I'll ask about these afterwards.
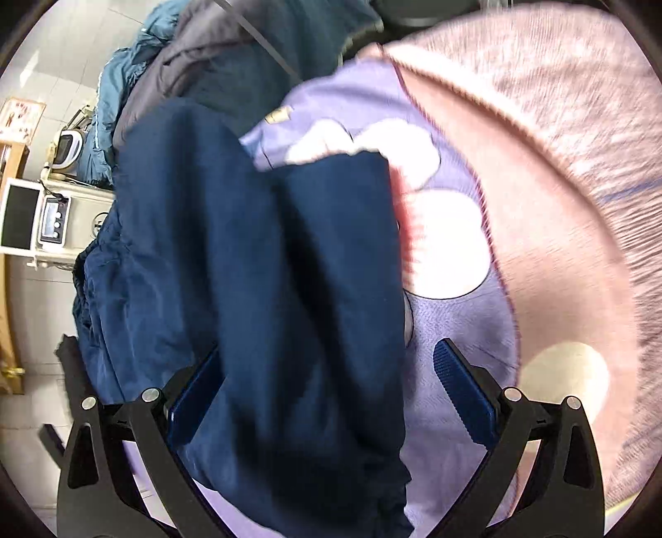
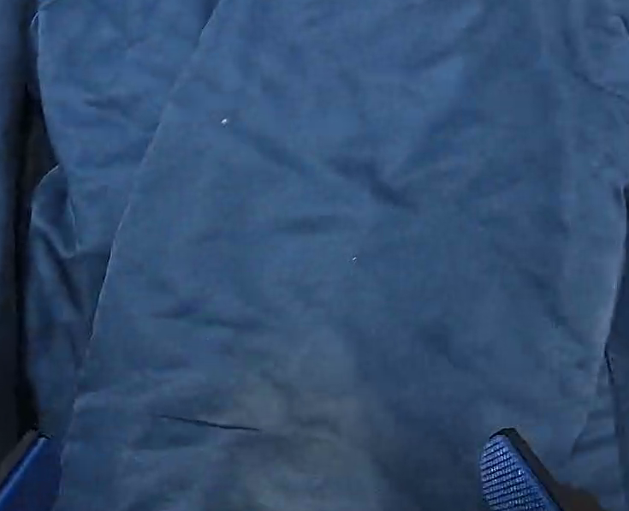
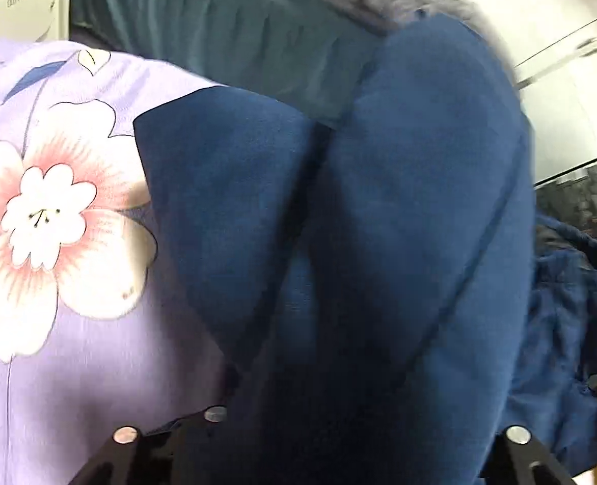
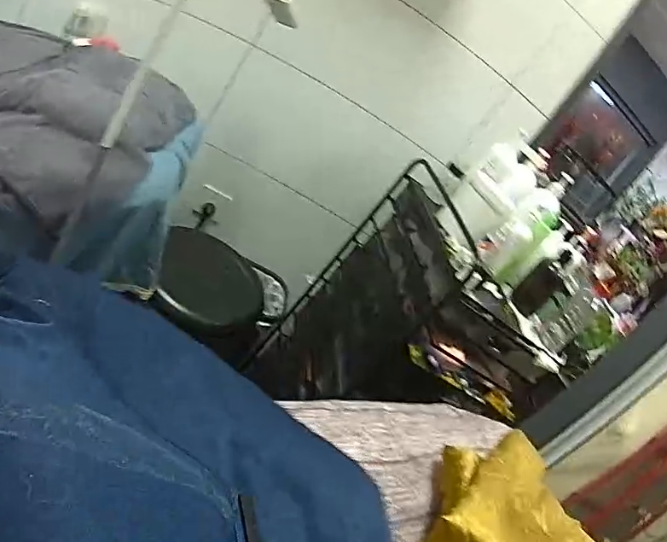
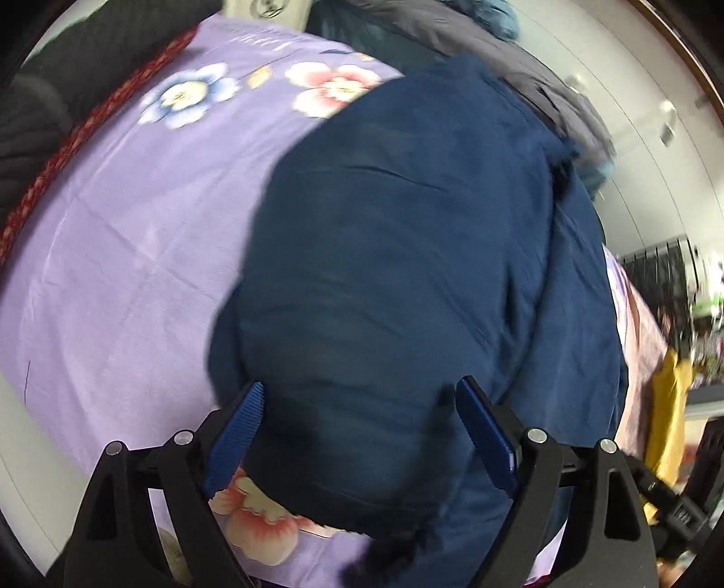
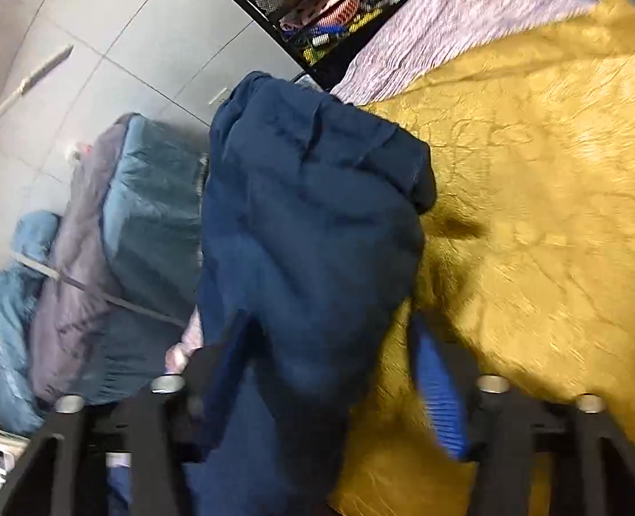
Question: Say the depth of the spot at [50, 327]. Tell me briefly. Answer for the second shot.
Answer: Roughly 25.5 cm.

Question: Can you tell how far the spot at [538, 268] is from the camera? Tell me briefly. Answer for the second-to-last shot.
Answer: The depth is 23.5 cm.

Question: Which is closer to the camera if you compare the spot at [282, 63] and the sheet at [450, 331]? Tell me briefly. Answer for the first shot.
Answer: Pretty sure it's the sheet at [450, 331].

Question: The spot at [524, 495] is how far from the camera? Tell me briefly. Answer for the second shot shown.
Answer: About 9.0 cm from the camera.

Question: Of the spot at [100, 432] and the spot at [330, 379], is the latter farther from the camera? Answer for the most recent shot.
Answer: Yes.

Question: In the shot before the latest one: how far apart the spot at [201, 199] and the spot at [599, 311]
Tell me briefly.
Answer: I get 45.1 cm.

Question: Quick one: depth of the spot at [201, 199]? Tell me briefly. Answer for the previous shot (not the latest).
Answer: 22.1 cm.

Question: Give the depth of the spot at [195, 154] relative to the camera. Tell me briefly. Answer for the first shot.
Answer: Roughly 10.8 cm from the viewpoint.

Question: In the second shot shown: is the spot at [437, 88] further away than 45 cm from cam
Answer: No.

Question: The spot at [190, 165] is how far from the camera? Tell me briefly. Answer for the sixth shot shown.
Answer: That's 94.5 cm.

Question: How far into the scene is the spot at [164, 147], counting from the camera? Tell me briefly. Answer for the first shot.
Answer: Approximately 10.2 cm.

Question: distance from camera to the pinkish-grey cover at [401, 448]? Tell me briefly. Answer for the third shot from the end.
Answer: 67.0 cm from the camera.

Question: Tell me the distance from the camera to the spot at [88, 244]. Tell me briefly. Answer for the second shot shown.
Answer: Its depth is about 25.5 cm.

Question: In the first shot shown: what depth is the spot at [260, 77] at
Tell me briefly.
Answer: It's 49.1 cm away.

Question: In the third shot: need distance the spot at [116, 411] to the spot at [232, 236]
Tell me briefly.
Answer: Around 11.8 cm.

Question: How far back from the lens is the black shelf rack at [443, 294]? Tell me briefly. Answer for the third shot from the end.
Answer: About 98.3 cm from the camera.

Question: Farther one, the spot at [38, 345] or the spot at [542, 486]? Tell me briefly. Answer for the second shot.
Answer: The spot at [38, 345] is deeper.

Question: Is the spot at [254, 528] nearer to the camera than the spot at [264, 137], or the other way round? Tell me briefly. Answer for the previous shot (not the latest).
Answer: The spot at [254, 528] sits closer.

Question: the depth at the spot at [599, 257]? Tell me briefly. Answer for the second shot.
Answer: 16.5 cm.

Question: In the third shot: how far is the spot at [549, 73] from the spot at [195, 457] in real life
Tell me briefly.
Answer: About 146.4 cm, straight-line.

